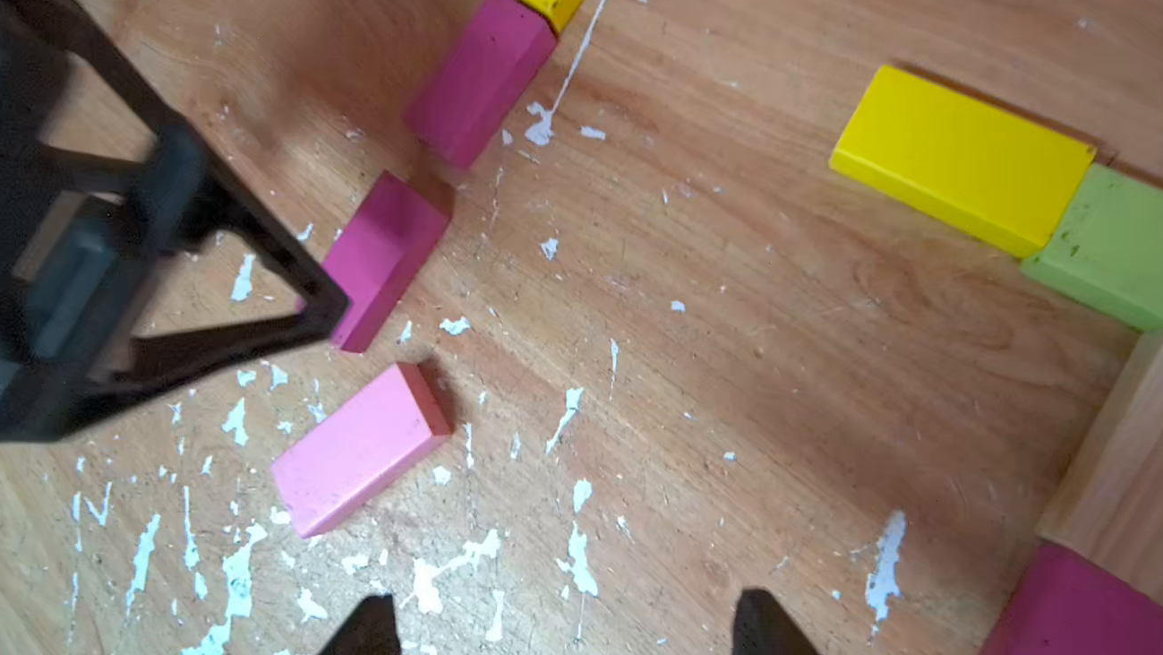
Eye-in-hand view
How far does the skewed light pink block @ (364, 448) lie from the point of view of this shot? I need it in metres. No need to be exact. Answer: Estimated at 0.21 metres.
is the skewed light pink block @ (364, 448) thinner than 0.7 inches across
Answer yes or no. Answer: No
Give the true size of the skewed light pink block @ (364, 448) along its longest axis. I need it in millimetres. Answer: close to 67 millimetres
